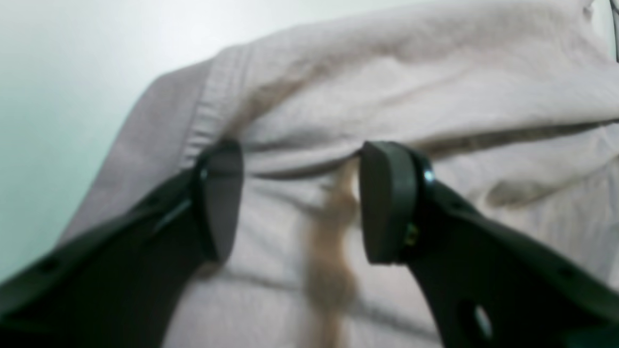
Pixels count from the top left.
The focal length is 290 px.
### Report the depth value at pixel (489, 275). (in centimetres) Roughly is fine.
It's roughly 6 cm from the lens.

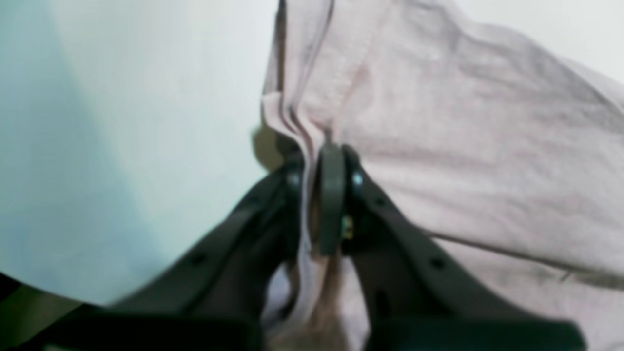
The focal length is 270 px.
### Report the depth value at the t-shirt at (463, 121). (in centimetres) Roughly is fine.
It's roughly 12 cm from the lens.

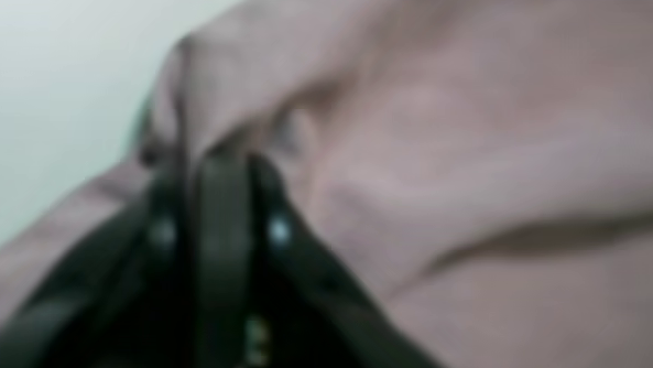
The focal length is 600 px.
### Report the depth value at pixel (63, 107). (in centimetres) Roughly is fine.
It's roughly 12 cm from the lens.

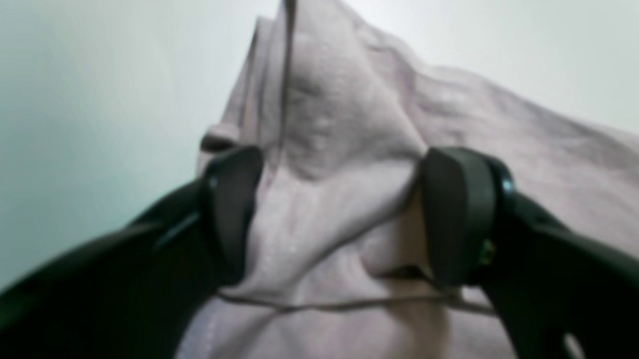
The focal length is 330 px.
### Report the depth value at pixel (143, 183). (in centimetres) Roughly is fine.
It's roughly 10 cm from the lens.

